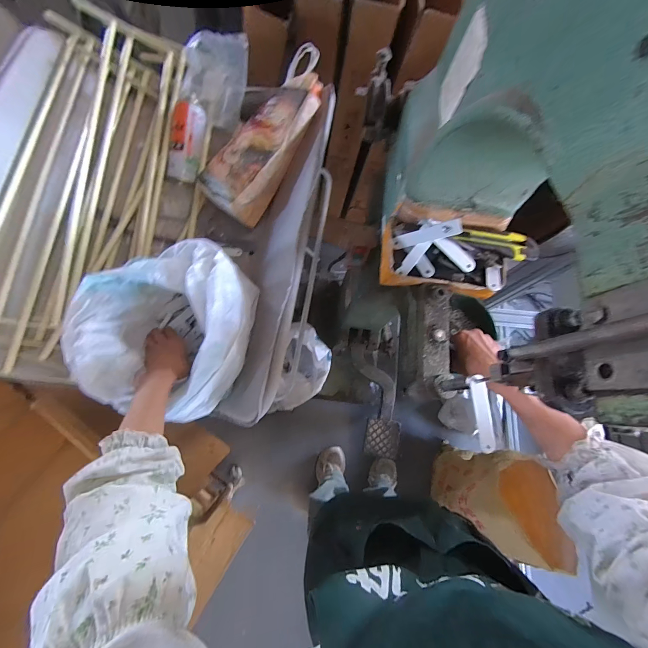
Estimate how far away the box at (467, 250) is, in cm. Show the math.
Edges: (381, 231), (537, 254)
True size ≈ 23.7 cm
Apparent size = sqrt((537 - 381)^2 + (254 - 231)^2) = 158 px
Focal length ≈ 310 px
Depth = focal length * true size / apparent size = 310 * 23.7 / 158 = 46.5 cm
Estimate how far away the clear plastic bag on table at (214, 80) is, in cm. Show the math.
Edges: (226, 33), (216, 128)
True size ≈ 21.8 cm
Apparent size = sqrt((226 - 216)^2 + (128 - 33)^2) = 96 px
Depth = focal length * true size / apparent size = 310 * 21.8 / 96 = 70.4 cm
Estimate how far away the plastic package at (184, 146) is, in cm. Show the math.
Edges: (193, 98), (180, 181)
True size ≈ 18.8 cm
Apparent size = sqrt((193 - 180)^2 + (181 - 98)^2) = 84 px
Depth = focal length * true size / apparent size = 310 * 18.8 / 84 = 69.4 cm
